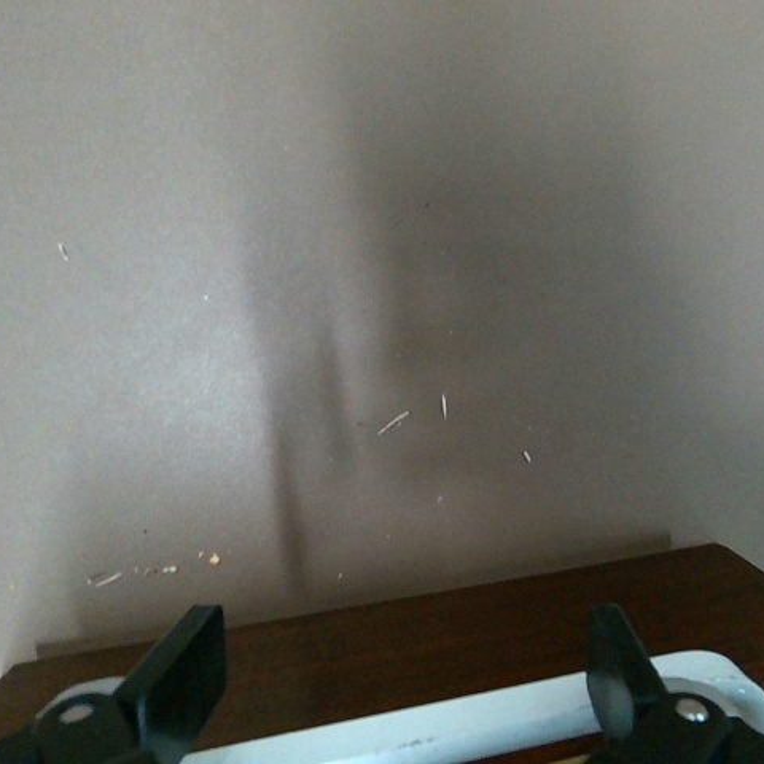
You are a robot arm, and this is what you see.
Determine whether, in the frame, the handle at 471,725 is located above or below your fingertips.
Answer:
below
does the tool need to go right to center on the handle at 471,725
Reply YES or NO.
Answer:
YES
